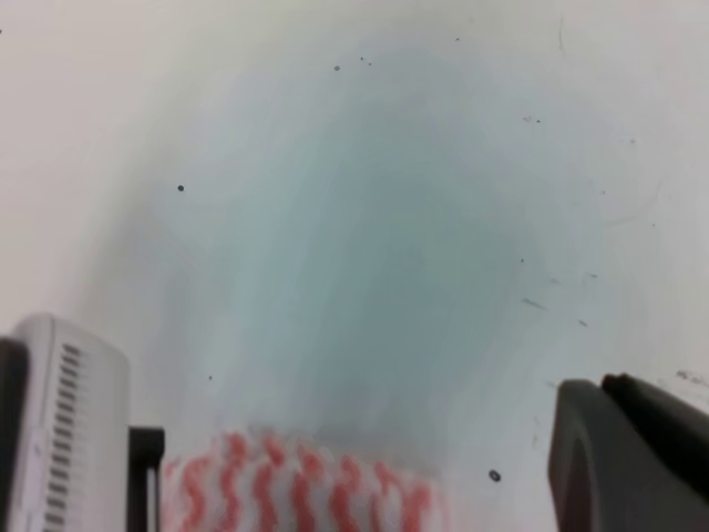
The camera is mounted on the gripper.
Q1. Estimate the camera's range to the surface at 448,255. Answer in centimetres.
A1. 25.2 centimetres

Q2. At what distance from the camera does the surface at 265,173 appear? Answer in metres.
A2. 0.284 metres

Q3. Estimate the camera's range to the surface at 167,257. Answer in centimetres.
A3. 28.7 centimetres

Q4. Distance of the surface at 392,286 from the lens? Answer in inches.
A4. 10.0 inches

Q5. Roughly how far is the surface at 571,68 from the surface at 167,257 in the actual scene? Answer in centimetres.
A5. 17.9 centimetres

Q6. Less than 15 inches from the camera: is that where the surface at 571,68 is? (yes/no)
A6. yes

